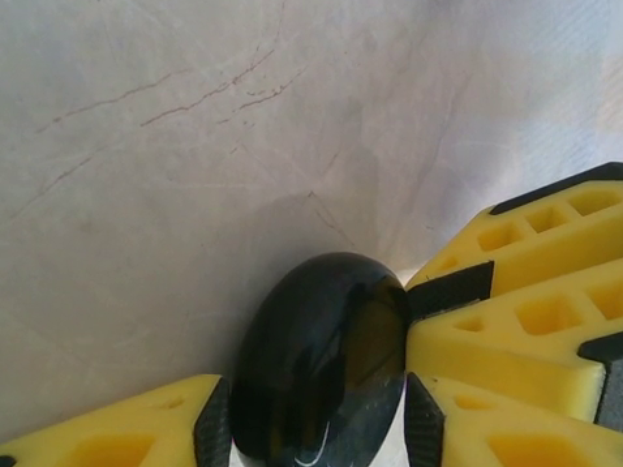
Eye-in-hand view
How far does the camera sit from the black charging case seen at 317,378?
8.8 cm.
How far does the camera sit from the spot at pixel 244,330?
10.1 cm.
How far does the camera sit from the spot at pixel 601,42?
26.5 cm.
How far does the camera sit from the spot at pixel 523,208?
13.2 cm.
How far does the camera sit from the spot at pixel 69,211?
6.9 cm.
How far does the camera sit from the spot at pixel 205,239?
8.8 cm.
